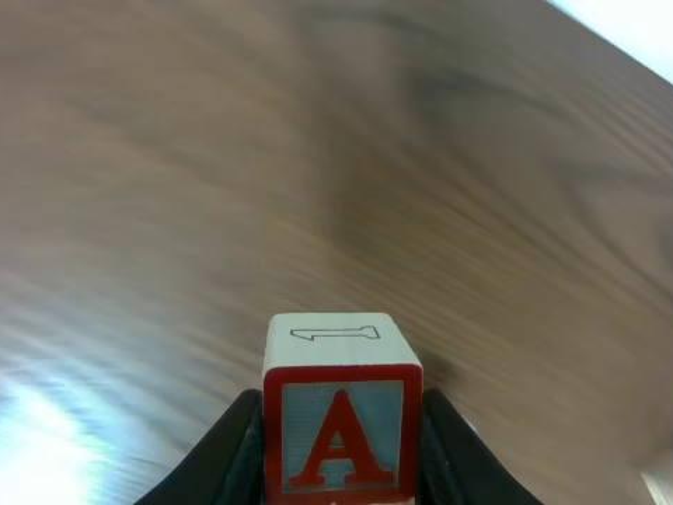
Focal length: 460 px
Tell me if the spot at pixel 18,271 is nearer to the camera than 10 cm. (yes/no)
no
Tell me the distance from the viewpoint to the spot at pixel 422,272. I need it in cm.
approximately 27.3 cm
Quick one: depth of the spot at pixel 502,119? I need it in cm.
approximately 28.9 cm
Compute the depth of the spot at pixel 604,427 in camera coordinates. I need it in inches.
approximately 11.8 in
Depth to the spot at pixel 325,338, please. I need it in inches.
approximately 3.8 in
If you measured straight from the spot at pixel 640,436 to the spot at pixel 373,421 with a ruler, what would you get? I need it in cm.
approximately 31.2 cm
